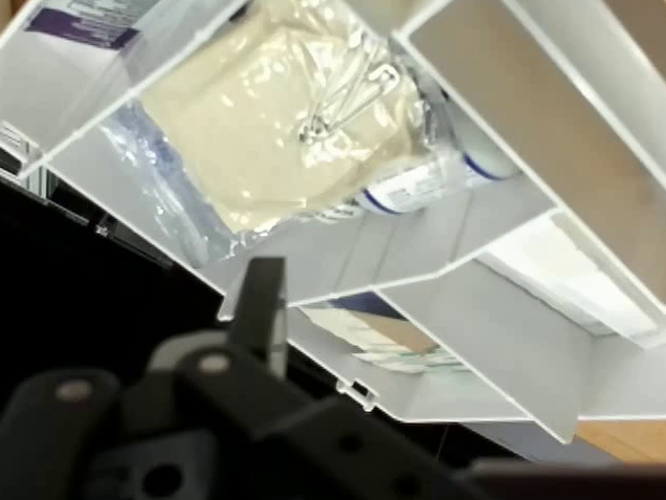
Which of these is closer to the viewer: the spot at (570,129) or the spot at (64,438)? The spot at (64,438).
Relative to the camera, is the spot at (345,109) nearer than the spot at (54,138)? Reply YES or NO. YES.
Which of the spot at (302,272) and the spot at (308,109) is the camera farther from? The spot at (302,272).
How far off is the spot at (60,45) from whoever took this picture? Roughly 26.2 centimetres.
